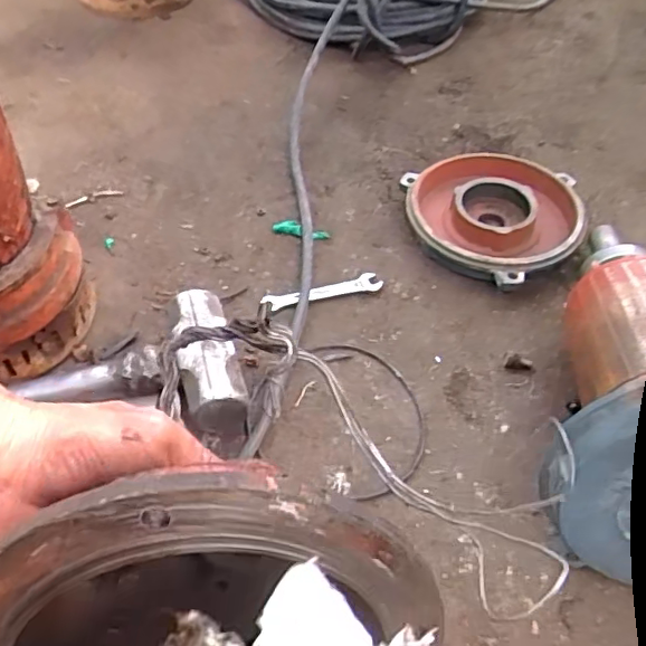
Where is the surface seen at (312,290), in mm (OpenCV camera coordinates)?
(-10, -32, 610)

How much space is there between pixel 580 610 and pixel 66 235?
1.629ft

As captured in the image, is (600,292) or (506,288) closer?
(600,292)

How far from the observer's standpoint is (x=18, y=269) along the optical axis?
48.3cm

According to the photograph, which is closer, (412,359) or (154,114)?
(412,359)

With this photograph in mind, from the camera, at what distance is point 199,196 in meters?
0.69

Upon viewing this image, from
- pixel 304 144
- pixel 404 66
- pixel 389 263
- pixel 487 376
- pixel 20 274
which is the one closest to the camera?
pixel 20 274

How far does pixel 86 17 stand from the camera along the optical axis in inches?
37.48

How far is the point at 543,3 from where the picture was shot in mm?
927

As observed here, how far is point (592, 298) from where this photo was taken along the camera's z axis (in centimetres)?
48.7

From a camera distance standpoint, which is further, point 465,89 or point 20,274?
point 465,89

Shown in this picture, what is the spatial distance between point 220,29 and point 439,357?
660mm

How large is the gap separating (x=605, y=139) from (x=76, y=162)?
64.1 cm

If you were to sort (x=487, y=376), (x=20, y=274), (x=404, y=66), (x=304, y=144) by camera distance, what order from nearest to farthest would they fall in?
1. (x=20, y=274)
2. (x=487, y=376)
3. (x=304, y=144)
4. (x=404, y=66)

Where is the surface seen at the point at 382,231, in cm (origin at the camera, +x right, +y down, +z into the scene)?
(6.4, -9.7, 66.5)

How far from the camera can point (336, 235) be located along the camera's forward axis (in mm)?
666

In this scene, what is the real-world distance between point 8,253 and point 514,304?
0.44 m

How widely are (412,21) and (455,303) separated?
459 mm

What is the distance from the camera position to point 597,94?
804 millimetres

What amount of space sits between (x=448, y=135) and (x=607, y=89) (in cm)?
24.2

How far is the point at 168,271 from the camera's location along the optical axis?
2.069ft

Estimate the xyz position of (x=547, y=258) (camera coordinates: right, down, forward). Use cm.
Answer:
(21.4, -6.1, 59.3)

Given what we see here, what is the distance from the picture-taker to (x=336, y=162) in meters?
0.73
